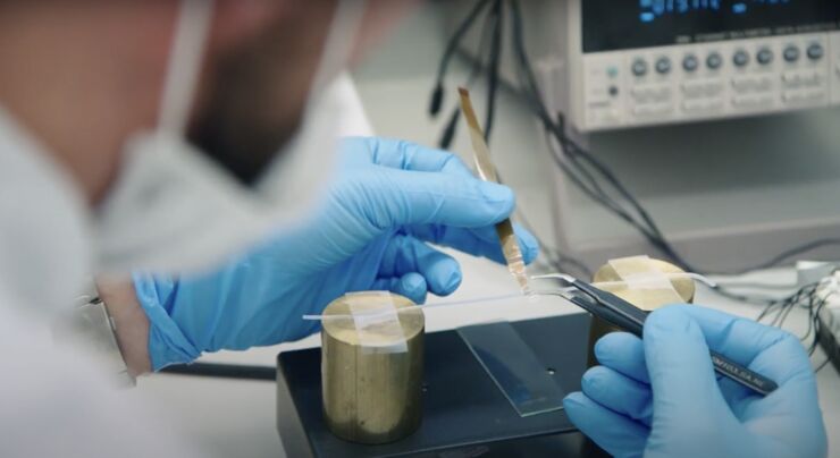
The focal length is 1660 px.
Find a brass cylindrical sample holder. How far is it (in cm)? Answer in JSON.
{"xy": [372, 366], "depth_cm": 68.1}
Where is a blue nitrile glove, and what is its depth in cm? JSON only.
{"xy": [338, 254], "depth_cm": 77.1}
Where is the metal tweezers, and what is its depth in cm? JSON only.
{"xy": [636, 325], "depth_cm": 69.8}
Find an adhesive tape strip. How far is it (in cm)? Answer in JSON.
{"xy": [645, 278], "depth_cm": 73.6}
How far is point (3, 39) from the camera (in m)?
0.491
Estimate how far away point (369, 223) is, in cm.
76.8
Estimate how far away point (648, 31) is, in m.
0.915
